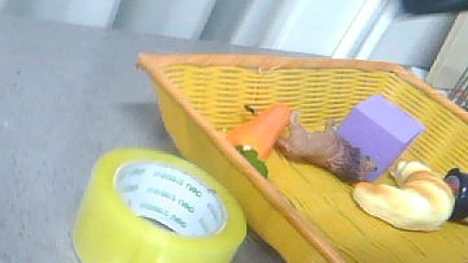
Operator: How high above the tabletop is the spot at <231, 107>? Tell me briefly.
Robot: Its height is 32 millimetres.
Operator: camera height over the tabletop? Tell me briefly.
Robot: The camera is at 286 millimetres.
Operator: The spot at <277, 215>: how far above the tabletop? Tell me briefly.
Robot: Its height is 48 millimetres.
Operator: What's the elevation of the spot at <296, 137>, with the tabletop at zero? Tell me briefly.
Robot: It's 27 millimetres up.
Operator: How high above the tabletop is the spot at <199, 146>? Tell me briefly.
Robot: It's 35 millimetres up.
